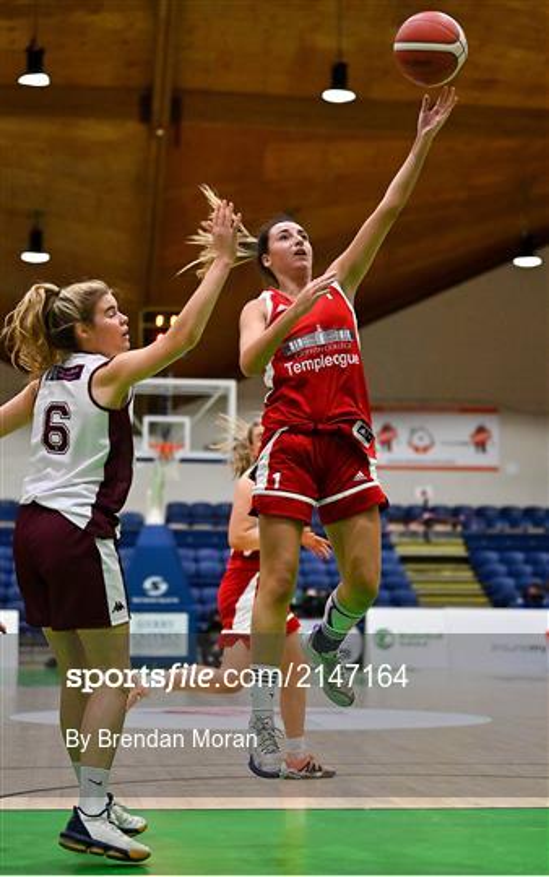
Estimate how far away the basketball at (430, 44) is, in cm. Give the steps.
Opposite edges: (430, 10), (430, 88)
Actual size ≈ 31.6 cm
Apparent size = 88 - 10 = 78 px
Focal length ≈ 1310 px
Distance from the camera = focal length * actual size / apparent size = 1310 * 31.6 / 78 = 530.7 cm
